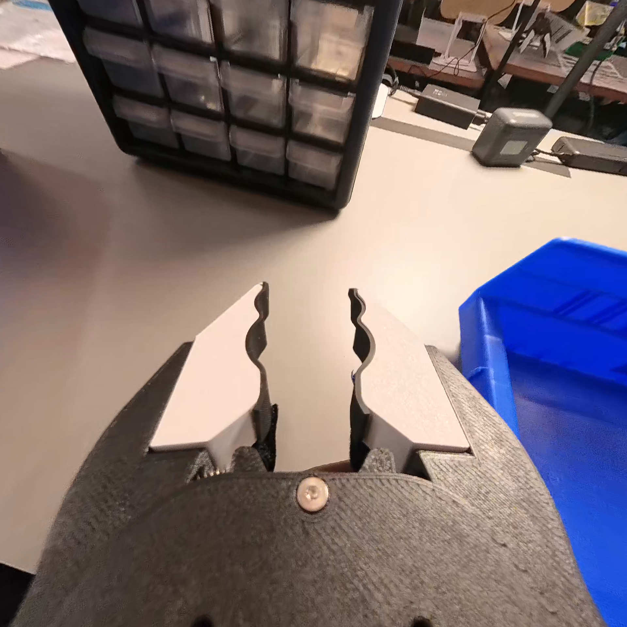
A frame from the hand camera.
Between the black box at (444, 105) and the black cabinet at (359, 112), the distance is 36cm.
From where the picture was taken, the black box at (444, 105) is about 45cm away.
Between point (359, 484) and the black cabinet at (359, 112), the one that lies farther from the camera is the black cabinet at (359, 112).
From the viewpoint of this photo, the empty blue bin at (559, 356) is 22cm away.
Between the pale table at (136, 271) and the empty blue bin at (559, 356), the distance is 36cm.
The pale table at (136, 271) is at a depth of 23cm.
Checking point (196, 238) against point (87, 571), the farther from the camera turns out to be point (196, 238).
Relative to the camera, point (19, 369) sits at a depth of 17cm.
